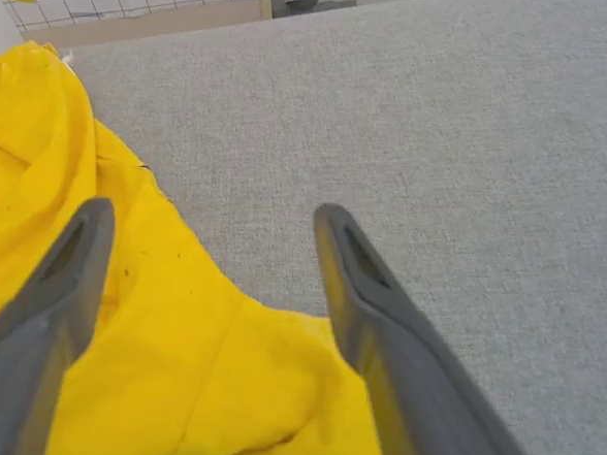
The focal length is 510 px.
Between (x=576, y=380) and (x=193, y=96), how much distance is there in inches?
9.57

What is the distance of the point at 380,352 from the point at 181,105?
26.6cm

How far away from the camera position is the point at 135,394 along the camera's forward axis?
192 mm

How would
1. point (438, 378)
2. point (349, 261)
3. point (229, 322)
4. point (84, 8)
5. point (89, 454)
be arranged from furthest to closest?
point (84, 8)
point (229, 322)
point (89, 454)
point (349, 261)
point (438, 378)

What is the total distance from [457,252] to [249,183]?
0.349 feet

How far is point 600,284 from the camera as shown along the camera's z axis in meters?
0.257

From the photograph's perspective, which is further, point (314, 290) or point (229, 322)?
point (314, 290)

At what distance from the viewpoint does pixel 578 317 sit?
24.9 centimetres

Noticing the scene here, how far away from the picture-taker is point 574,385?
0.235 metres

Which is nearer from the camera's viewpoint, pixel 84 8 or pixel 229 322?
pixel 229 322

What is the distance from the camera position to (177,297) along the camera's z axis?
0.211 metres

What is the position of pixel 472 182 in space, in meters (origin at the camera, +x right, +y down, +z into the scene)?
(0.084, -0.024, 0.281)

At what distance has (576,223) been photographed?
0.896ft

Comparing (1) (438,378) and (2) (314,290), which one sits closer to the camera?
(1) (438,378)

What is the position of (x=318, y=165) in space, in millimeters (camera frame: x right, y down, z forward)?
(8, -34, 283)

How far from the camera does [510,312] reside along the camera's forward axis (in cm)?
24.8

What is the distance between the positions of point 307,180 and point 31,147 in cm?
16.3

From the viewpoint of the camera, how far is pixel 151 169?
0.282 m

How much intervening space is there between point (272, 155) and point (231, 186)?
0.100 ft

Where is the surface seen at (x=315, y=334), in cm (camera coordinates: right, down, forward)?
(0.4, 4.2, 21.3)

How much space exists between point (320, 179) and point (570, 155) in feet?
0.425

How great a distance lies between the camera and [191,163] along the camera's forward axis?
28.5 cm

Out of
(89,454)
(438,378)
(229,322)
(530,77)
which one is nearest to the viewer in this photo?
(438,378)
